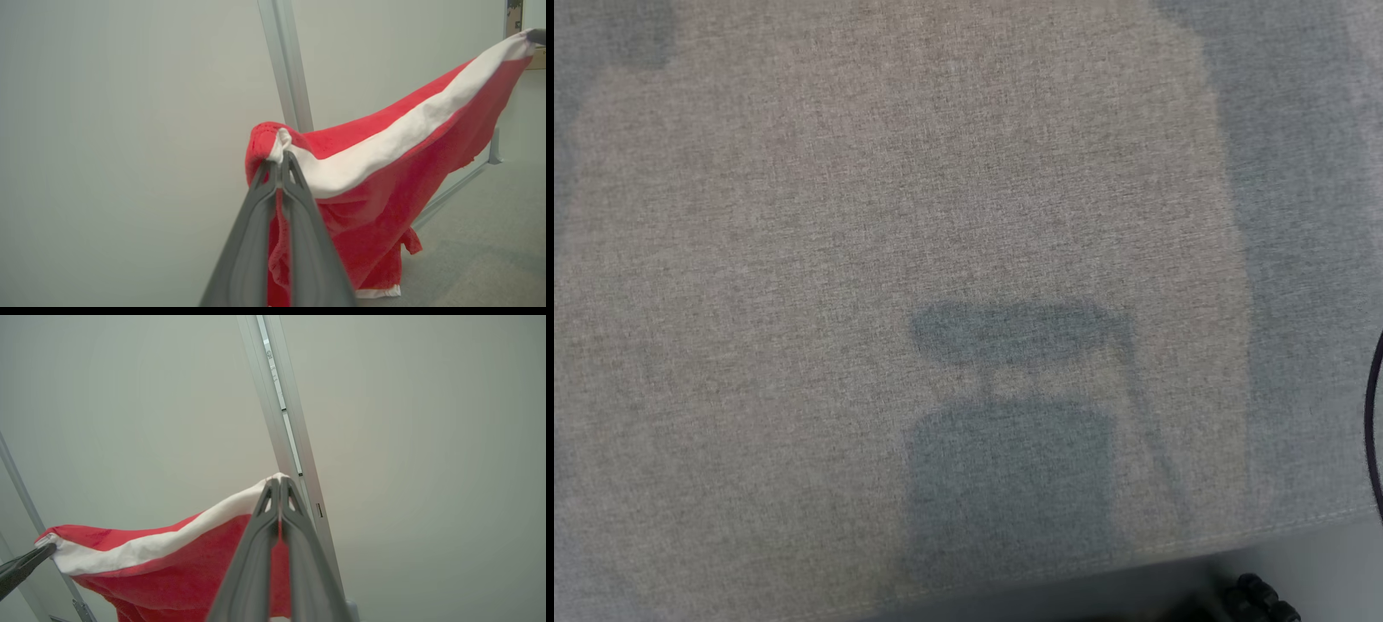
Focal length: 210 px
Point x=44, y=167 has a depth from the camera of 24 cm.
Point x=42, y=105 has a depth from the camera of 23 cm.
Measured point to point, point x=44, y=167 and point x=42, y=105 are 8 cm apart.
